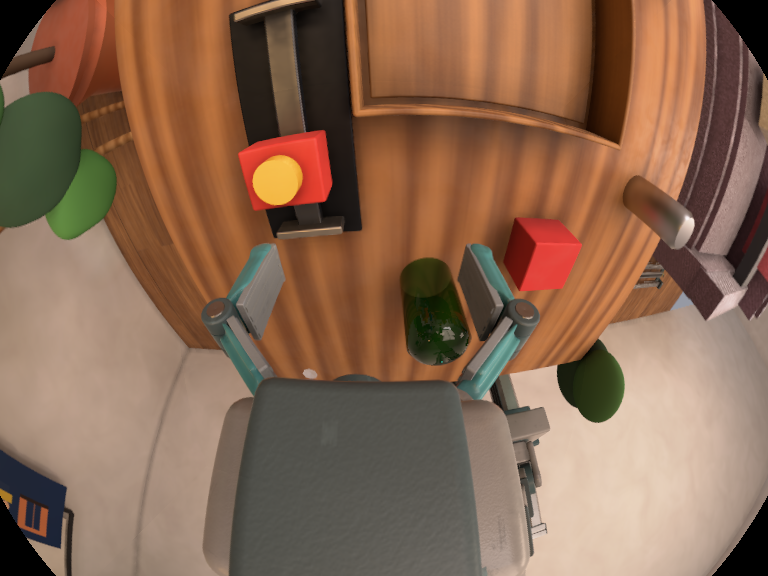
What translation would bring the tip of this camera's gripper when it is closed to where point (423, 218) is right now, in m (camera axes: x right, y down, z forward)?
(0.045, -0.052, 0.108)

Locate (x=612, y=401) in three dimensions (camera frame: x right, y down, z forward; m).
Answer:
(0.461, 0.229, 0.353)

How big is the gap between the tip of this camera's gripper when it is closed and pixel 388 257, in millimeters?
141

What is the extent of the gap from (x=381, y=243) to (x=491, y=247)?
4.71 inches

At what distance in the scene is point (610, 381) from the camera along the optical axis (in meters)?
0.37

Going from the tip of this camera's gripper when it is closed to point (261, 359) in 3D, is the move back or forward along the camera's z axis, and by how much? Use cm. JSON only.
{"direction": "back", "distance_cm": 5.9}

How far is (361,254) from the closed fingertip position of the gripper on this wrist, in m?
0.14

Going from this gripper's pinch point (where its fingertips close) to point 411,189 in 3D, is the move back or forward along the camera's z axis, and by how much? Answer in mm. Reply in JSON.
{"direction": "forward", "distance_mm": 88}

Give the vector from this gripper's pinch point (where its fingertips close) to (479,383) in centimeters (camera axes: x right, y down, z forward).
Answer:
(3.8, 4.5, -5.8)

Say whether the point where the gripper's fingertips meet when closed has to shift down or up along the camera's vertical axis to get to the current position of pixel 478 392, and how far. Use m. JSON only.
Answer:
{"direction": "down", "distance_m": 0.048}

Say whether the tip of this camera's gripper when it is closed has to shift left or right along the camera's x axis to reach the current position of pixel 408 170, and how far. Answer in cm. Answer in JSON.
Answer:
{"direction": "right", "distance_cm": 2.8}

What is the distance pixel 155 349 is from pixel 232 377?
0.66 metres

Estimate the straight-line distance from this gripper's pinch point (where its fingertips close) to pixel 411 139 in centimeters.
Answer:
12.5

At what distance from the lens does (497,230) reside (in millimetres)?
253

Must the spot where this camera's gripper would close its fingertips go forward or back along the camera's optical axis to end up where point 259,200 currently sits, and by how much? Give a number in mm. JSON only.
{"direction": "forward", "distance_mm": 26}

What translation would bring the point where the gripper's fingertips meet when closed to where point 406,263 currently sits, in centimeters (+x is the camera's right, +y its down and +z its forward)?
(3.1, -1.2, 14.5)

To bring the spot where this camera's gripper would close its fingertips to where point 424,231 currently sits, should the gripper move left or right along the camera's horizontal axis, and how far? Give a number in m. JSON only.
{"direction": "right", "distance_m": 0.047}

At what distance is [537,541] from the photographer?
744 mm

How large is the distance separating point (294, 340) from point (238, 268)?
14.4 centimetres

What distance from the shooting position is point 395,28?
4.90 inches
